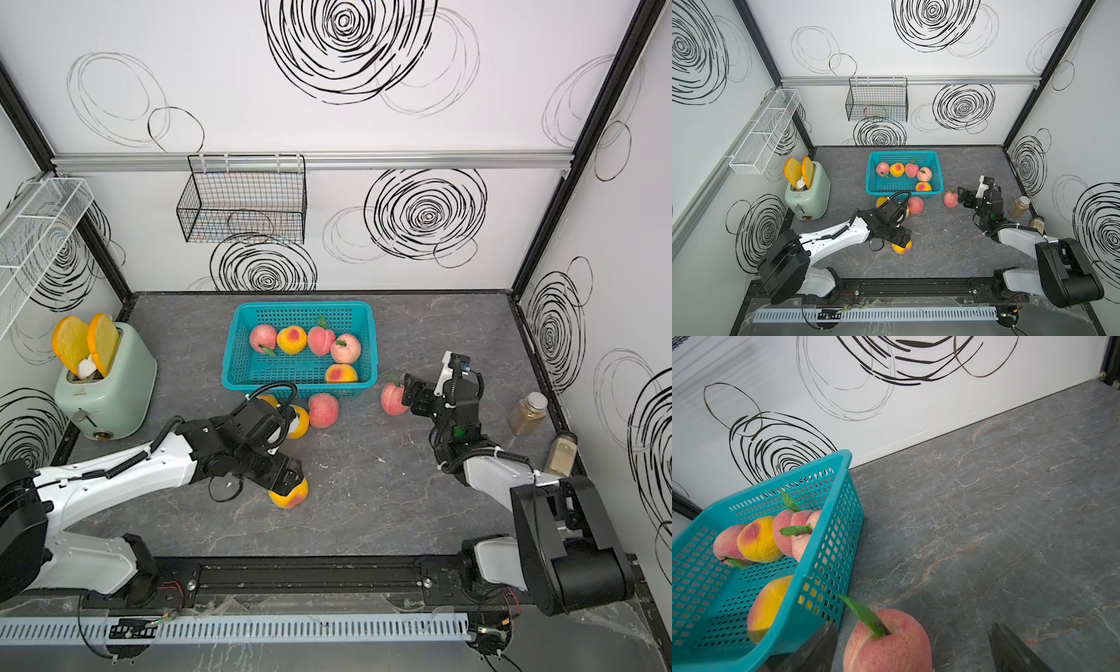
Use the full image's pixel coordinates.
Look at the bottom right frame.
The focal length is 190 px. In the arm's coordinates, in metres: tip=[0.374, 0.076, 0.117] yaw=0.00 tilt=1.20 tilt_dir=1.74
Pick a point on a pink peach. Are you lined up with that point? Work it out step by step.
Pink peach: at (889, 647)
Where the gripper would land, going straight down: (964, 640)
Offset right in the image ~ -0.041 m
Offset up in the image ~ -0.009 m
Image right, in the arm's axes = (cos(yaw), sin(yaw)) = (cos(0.00), sin(0.00)) = (1.000, 0.000)
Image up, in the arm's axes = (-sin(yaw), cos(yaw)) = (0.000, 1.000)
Move = offset right * image right + offset up * image up = -0.041 * (1.000, 0.000) + (-0.009) * (0.000, 1.000) = (-0.041, -0.009) m
Target = tip + move = (0.374, 0.076) + (-0.041, -0.009) = (0.333, 0.067) m
Length of the move = sqrt((-0.041)**2 + (-0.009)**2) = 0.042 m
Lined up (within 0.02 m)? 0.042 >= 0.02, so no
